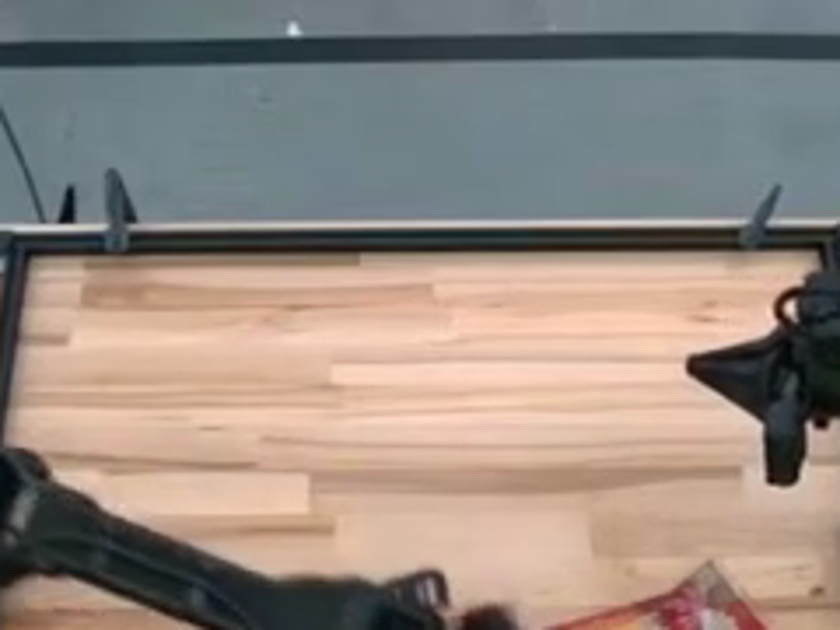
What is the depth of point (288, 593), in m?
0.679
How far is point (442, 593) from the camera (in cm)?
85.2
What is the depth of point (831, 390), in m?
0.765
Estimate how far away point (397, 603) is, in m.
0.706
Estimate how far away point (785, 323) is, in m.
0.801
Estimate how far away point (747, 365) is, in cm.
79.9
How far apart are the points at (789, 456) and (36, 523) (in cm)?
47.5
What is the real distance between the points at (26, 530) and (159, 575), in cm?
8.1
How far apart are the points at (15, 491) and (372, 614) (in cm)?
24.3
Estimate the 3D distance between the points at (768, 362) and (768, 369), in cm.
0.9
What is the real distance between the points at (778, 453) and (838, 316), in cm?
9.6
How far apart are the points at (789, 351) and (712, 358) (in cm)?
5.5
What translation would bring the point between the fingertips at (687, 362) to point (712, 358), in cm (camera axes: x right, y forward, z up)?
1.6, -0.8, 0.2
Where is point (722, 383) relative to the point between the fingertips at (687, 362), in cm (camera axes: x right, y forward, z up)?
2.1, -2.1, -1.6
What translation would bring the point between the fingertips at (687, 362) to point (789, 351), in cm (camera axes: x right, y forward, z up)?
6.7, -3.0, 0.6
